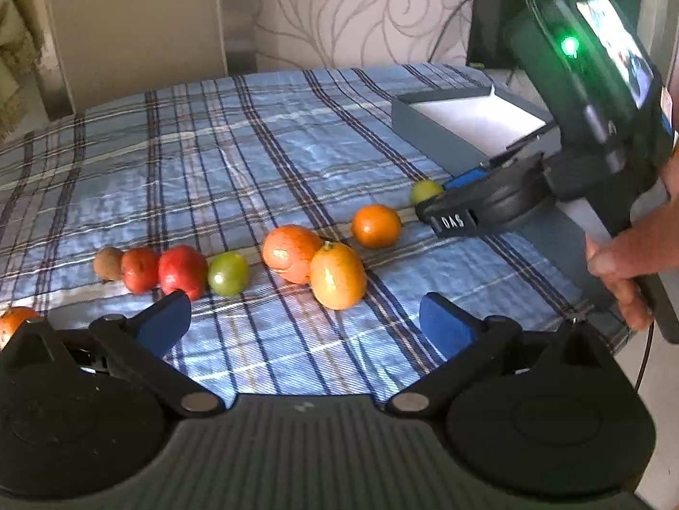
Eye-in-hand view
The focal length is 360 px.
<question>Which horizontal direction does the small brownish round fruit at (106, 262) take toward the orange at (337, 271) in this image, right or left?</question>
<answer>right</answer>
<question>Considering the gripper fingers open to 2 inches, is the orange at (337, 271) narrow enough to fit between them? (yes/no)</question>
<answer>yes</answer>
